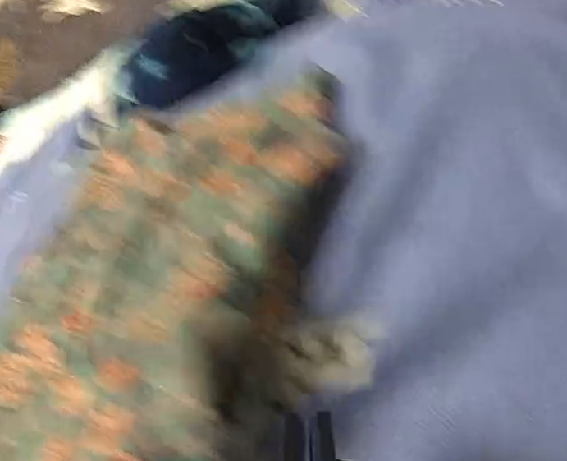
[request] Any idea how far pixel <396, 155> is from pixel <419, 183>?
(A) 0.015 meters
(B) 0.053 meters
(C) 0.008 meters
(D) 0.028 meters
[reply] (D) 0.028 meters
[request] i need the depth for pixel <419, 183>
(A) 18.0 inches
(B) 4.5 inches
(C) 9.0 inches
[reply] (C) 9.0 inches
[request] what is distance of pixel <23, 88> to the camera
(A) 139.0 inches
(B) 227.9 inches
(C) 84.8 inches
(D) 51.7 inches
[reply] (D) 51.7 inches
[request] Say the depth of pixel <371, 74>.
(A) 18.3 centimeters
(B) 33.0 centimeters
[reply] (B) 33.0 centimeters
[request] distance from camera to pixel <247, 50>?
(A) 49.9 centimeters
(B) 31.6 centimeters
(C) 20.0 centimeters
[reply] (A) 49.9 centimeters
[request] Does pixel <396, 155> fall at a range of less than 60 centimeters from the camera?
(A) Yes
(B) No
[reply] (A) Yes
